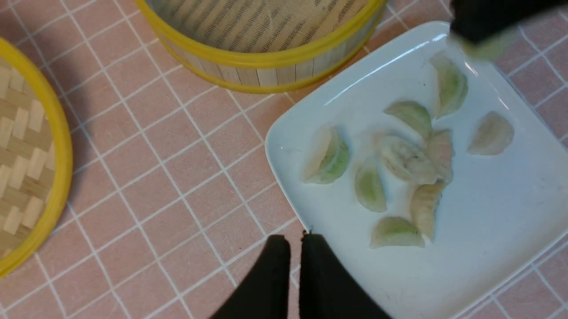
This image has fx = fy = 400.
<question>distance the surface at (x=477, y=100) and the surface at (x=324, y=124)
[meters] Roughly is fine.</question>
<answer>roughly 0.15 meters</answer>
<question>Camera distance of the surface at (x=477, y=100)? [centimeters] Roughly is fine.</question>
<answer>roughly 39 centimeters</answer>
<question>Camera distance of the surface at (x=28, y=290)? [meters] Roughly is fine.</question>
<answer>roughly 0.37 meters</answer>
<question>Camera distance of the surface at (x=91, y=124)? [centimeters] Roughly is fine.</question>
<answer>roughly 40 centimeters</answer>
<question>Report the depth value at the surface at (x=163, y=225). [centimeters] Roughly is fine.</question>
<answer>roughly 38 centimeters</answer>
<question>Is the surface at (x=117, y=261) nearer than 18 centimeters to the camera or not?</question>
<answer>no</answer>
